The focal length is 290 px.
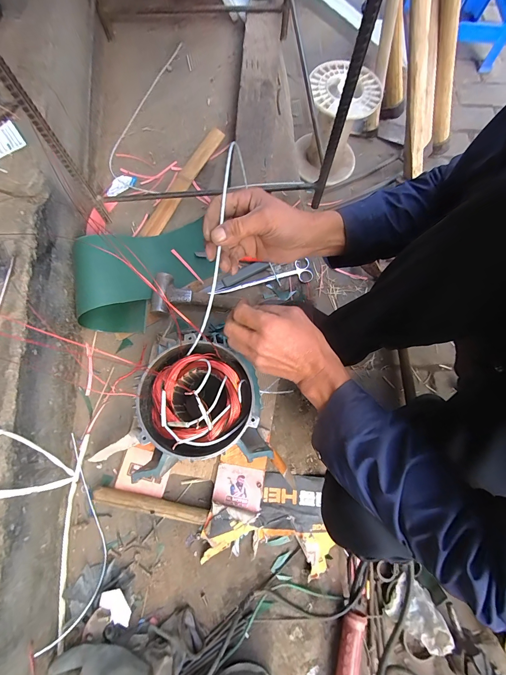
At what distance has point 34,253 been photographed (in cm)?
49.1

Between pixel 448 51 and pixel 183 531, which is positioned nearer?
pixel 183 531

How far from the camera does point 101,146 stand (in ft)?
2.467

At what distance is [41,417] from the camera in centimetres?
48.4

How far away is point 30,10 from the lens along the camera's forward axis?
62.5cm

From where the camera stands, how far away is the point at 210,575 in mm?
529

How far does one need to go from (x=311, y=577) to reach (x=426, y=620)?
340 millimetres

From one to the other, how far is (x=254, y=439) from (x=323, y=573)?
1.080 ft

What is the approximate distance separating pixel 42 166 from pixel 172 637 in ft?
2.857

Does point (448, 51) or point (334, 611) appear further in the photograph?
point (448, 51)

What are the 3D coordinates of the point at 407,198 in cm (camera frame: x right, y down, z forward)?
(20.4, -18.4, 37.8)

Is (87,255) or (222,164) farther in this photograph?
(222,164)

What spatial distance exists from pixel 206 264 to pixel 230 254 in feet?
1.066

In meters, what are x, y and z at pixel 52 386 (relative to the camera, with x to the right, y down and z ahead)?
(-0.360, 0.089, 0.515)

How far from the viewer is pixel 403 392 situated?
809mm

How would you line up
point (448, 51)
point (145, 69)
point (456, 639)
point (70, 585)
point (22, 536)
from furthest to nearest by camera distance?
point (145, 69) → point (448, 51) → point (456, 639) → point (70, 585) → point (22, 536)

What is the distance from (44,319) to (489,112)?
5.554 feet

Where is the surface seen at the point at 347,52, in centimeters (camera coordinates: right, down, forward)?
(40.8, -123.2, 124.0)

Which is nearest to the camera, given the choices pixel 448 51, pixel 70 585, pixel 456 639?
pixel 70 585

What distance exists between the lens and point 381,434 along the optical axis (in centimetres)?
29.9

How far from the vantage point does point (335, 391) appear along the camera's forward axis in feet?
1.071

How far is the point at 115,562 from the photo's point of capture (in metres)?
0.520

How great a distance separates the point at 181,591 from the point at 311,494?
292 mm
